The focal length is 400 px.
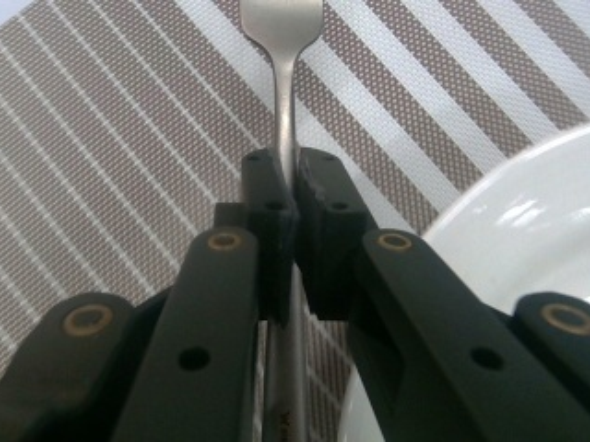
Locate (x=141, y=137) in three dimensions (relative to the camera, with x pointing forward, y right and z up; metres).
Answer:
(0.141, -0.056, 0.031)

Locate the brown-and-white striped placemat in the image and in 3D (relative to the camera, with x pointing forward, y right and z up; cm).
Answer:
(54, 166), at (13.7, -8.7, 2.0)

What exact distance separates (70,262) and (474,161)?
0.493ft

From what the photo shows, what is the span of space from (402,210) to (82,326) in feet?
0.379

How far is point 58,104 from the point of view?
0.139 metres

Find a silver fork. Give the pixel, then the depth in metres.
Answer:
(281, 65), 0.138 metres

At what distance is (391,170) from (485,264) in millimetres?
46

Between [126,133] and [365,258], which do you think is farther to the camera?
[126,133]

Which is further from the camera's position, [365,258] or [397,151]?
[397,151]

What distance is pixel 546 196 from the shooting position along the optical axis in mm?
123

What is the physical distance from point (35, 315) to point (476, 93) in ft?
0.588

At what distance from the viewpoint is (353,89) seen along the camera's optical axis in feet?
0.495

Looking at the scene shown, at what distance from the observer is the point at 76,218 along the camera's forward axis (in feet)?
0.445

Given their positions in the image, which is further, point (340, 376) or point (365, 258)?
point (340, 376)

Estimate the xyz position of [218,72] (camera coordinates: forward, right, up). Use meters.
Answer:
(0.147, -0.029, 0.055)

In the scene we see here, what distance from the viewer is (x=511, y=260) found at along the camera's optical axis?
12.4 cm

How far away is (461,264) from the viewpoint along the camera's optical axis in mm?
119

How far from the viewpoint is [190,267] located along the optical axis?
0.070 m

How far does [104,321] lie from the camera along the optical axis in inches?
2.36
